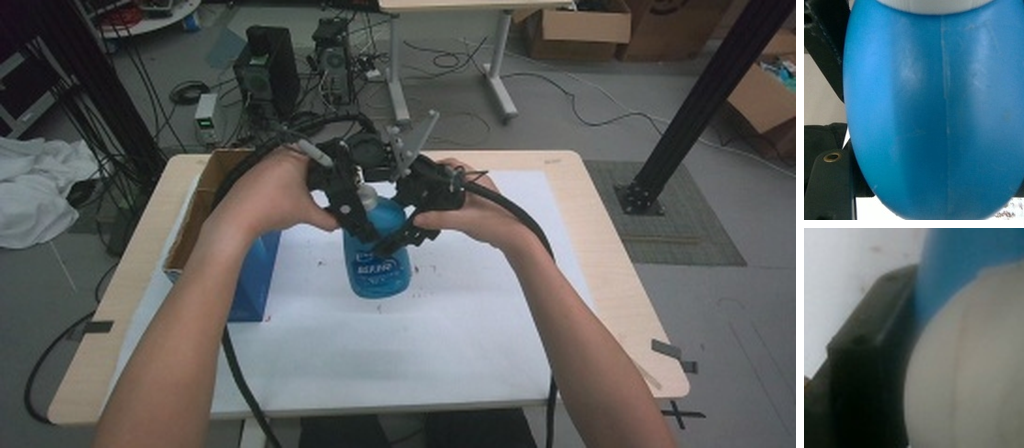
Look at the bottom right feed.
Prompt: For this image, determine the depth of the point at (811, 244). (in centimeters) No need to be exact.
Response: The camera is 36 centimeters from the point at (811, 244).

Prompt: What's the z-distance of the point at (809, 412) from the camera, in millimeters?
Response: Looks like 70 millimeters.

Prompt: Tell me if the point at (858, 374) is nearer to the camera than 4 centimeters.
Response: Nope

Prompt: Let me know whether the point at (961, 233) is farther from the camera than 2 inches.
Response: Yep

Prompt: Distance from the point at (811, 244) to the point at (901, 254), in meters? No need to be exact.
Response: 0.07 meters

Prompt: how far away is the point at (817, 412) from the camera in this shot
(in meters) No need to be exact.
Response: Roughly 0.07 meters from the viewpoint.

